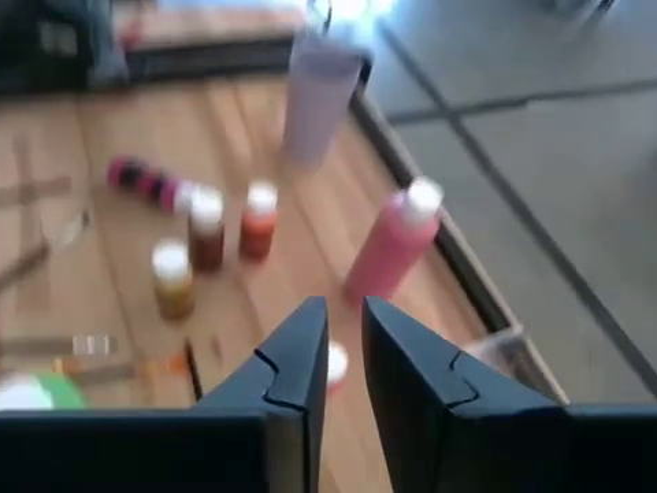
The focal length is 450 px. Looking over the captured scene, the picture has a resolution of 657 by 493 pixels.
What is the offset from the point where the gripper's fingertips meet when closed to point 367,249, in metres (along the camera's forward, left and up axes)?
(0.301, -0.029, 0.014)

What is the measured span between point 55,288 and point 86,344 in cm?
6.7

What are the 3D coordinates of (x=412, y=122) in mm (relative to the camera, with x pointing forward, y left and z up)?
(2017, -379, 560)

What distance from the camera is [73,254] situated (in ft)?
1.41

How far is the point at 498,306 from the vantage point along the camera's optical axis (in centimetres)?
49.1

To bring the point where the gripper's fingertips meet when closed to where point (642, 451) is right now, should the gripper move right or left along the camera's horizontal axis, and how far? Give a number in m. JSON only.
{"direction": "right", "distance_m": 0.019}

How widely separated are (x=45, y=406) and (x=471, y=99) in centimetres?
230.6

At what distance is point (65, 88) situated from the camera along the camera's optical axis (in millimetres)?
534

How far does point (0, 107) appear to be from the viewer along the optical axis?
1.658 feet

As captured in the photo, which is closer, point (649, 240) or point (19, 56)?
point (19, 56)

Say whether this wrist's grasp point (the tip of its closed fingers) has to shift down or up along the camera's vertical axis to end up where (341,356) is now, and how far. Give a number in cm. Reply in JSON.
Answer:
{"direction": "down", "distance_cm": 6.4}

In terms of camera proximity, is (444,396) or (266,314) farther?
(266,314)

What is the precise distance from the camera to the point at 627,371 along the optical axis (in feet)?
5.07

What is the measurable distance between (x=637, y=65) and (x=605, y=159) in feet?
3.44

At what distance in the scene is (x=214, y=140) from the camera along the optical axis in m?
0.55

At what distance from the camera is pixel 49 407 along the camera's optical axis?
8.73 inches

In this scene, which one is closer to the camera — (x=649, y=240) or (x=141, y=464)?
(x=141, y=464)

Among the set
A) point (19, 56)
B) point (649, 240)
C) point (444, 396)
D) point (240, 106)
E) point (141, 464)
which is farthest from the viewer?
point (649, 240)

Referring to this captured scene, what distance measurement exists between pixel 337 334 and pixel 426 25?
2.51 meters

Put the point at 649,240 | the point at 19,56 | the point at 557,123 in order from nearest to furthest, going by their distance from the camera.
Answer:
1. the point at 19,56
2. the point at 649,240
3. the point at 557,123

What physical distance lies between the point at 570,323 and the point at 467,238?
459 mm

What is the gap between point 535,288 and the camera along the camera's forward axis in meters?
1.65

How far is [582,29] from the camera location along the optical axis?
9.351 feet

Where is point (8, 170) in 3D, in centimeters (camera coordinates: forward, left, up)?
(46.3, 34.6, 8.2)

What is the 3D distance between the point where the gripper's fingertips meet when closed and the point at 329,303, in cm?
35.9

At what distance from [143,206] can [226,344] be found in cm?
18.3

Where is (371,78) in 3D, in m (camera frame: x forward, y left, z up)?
(2.139, -0.206, 0.807)
